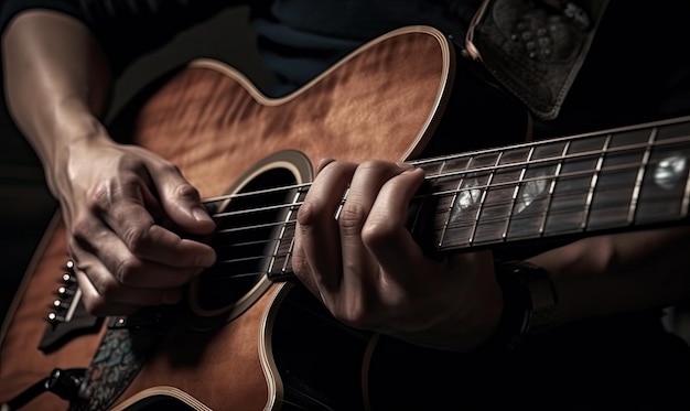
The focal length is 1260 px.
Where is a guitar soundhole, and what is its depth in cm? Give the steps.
Position in the image: (245, 239)
Endpoints: (211, 310), (279, 169)
Size in the image = √((279 − 211)² + (310 − 169)²) = 157 px
True size ≈ 10.4 cm
Depth = focal length × true size ÷ size in the image = 1260 × 10.4 ÷ 157 = 83.5 cm
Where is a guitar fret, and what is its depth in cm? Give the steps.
Position in the image: (594, 184)
Endpoints: (582, 229), (608, 134)
Size in the image = √((608 − 582)² + (229 − 134)²) = 98 px
True size ≈ 4.9 cm
Depth = focal length × true size ÷ size in the image = 1260 × 4.9 ÷ 98 = 63.0 cm
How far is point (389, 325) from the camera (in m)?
0.72
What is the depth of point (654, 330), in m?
0.84
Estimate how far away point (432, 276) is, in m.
0.69
